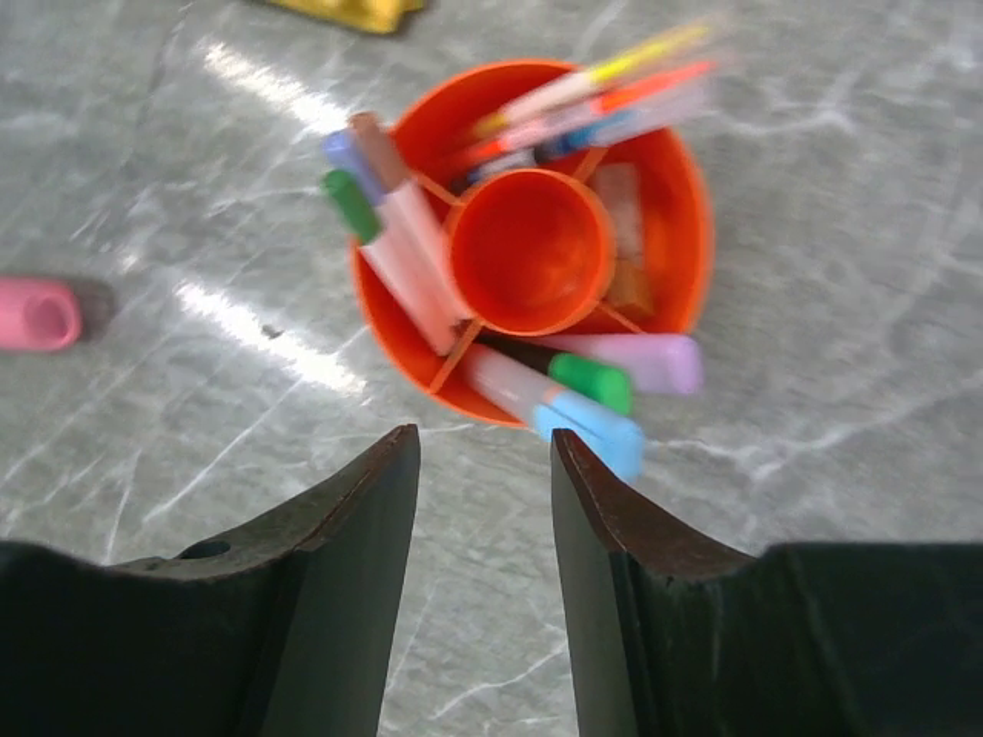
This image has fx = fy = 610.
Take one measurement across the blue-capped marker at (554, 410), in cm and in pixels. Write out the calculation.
Real size ≈ 2.1 cm
Opposite edges: (541, 437), (566, 388)
Size in pixels = √((566 − 541)² + (437 − 388)²) = 55 px
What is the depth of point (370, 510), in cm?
9.9
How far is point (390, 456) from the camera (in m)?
0.117
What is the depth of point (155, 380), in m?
0.373
